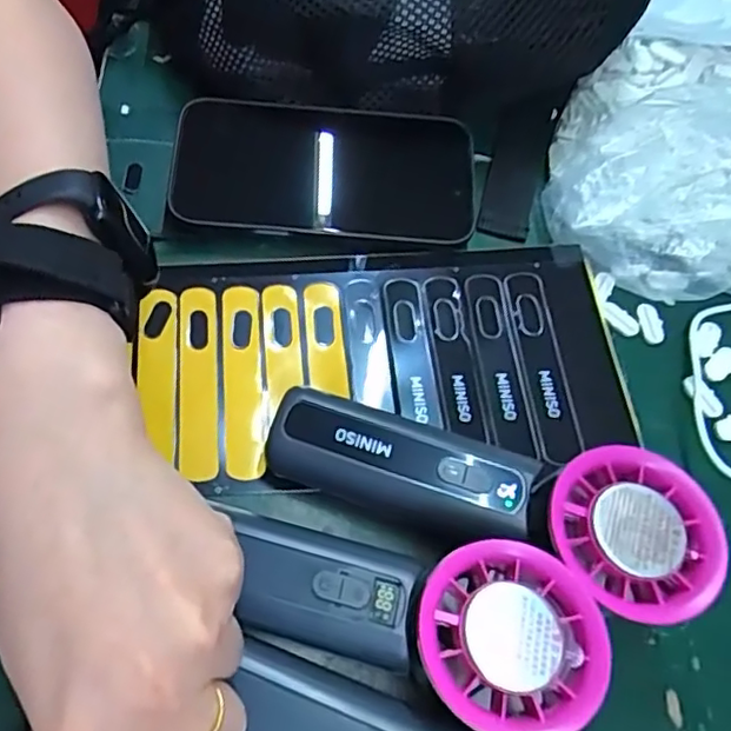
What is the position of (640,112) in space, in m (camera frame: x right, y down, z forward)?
(0.133, -0.127, 0.348)

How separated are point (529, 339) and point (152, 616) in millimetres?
217

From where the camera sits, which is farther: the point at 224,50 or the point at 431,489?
the point at 224,50

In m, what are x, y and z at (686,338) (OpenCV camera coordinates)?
(0.149, -0.015, 0.350)

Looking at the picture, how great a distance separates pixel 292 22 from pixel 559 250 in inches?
6.83

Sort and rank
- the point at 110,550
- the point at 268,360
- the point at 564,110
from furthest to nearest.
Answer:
the point at 564,110, the point at 268,360, the point at 110,550

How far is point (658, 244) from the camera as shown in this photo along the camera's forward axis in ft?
1.129

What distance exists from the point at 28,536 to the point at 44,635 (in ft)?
0.083

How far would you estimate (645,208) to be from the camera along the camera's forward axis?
1.108 feet

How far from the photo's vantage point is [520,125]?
38.3 centimetres

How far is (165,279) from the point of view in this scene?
0.310 metres

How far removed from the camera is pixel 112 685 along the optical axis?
0.167 m

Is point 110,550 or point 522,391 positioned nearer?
point 110,550

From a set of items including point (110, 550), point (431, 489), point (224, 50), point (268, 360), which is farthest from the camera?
point (224, 50)

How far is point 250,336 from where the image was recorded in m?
0.311

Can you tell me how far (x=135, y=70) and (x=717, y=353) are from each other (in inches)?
13.36

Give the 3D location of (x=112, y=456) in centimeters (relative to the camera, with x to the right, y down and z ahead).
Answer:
(-7.4, 2.6, 18.8)

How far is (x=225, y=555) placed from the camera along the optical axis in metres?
0.193

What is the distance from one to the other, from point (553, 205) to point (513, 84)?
0.220 feet

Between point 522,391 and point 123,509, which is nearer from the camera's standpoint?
point 123,509

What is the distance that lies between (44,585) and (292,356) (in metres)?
0.161

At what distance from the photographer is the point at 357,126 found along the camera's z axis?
38.5 centimetres

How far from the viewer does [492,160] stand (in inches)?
14.60
